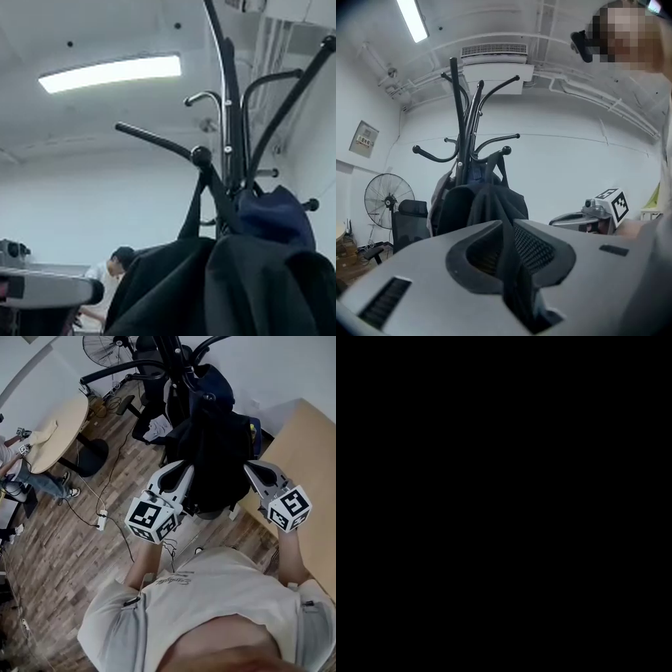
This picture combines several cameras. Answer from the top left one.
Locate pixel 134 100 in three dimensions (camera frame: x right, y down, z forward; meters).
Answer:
(-0.370, -0.751, 2.721)

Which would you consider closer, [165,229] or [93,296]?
[93,296]

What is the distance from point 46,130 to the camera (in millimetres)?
3104

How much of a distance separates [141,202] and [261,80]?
250.8cm

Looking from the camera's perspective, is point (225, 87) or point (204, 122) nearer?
point (225, 87)

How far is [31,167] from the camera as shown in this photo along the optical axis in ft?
11.264

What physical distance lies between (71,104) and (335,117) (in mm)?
2668

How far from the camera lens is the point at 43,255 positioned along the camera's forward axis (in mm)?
2781

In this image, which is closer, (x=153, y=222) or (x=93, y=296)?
(x=93, y=296)

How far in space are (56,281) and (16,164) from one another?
13.387 ft

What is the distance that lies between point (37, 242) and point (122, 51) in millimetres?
2486

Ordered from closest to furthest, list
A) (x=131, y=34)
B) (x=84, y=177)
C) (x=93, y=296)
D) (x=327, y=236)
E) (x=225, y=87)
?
(x=93, y=296), (x=225, y=87), (x=327, y=236), (x=131, y=34), (x=84, y=177)

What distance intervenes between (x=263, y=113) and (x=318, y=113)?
60.3 centimetres

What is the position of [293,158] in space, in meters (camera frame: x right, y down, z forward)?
(1.435, -0.180, 2.536)

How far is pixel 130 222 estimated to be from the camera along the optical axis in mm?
2745

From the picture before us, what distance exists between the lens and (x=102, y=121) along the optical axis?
117.18 inches

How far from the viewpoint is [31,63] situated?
7.748 feet

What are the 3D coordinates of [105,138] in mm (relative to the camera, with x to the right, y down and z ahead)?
(-795, -398, 3102)

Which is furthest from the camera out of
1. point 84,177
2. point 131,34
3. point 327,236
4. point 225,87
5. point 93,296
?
point 84,177

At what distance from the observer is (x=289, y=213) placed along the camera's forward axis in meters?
0.220

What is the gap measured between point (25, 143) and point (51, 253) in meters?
1.609

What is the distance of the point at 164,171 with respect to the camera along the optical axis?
2967 mm

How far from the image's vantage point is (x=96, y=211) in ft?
9.497
